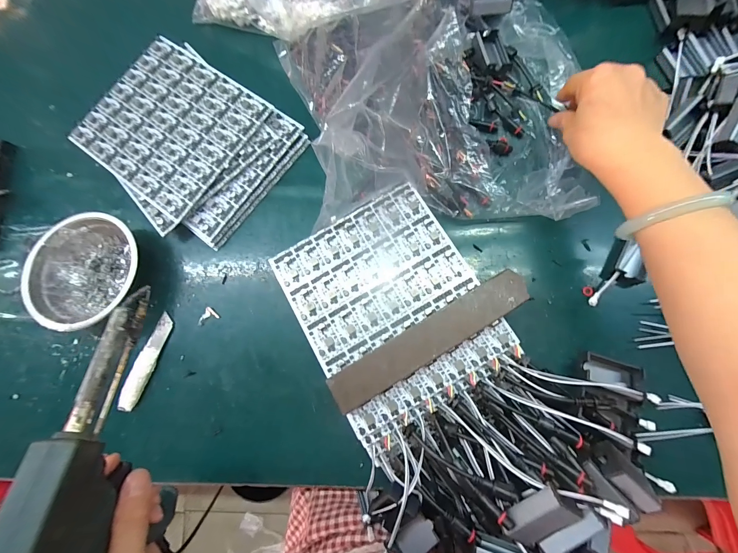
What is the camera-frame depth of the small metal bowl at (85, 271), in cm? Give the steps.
Opposite edges: (78, 213), (78, 330)
Real span across the view ≈ 13.1 cm
Span in the image = 330 - 213 = 117 px
Focal length ≈ 310 px
Distance from the camera = focal length · real span / span in the image = 310 · 13.1 / 117 = 34.7 cm
